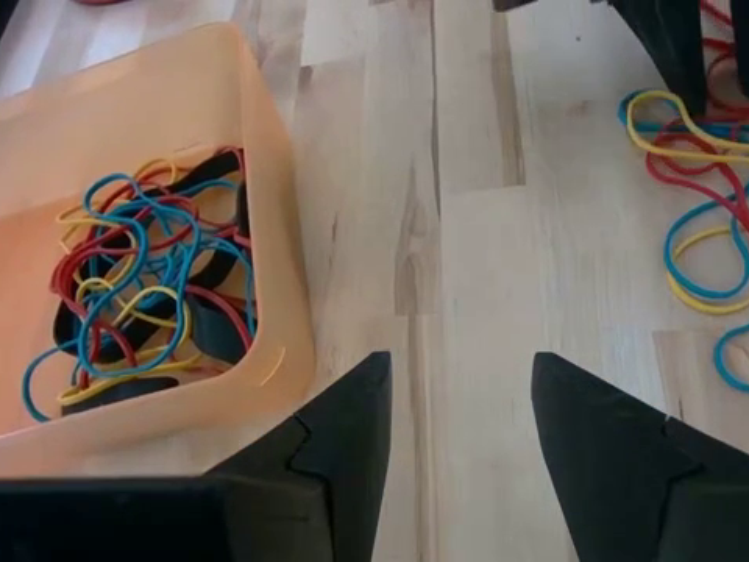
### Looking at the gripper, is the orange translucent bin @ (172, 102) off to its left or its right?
left

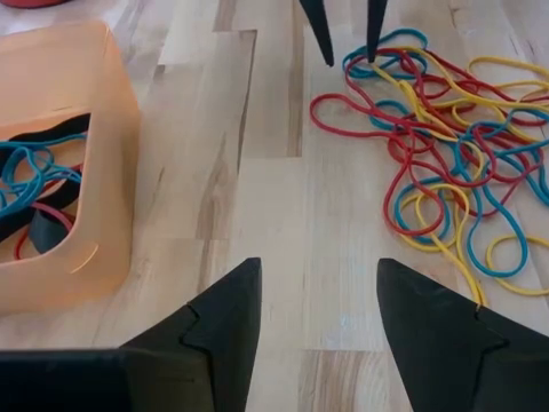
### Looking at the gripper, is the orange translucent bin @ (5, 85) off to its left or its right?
left

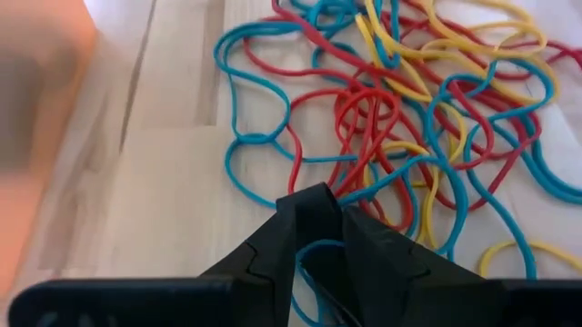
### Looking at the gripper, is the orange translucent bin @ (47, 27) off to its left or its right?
left

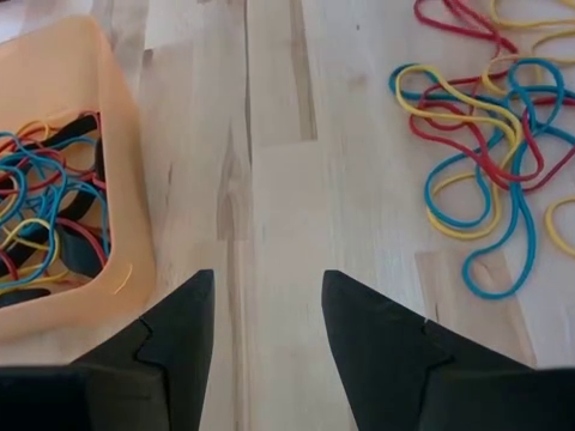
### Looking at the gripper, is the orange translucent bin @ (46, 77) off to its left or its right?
left

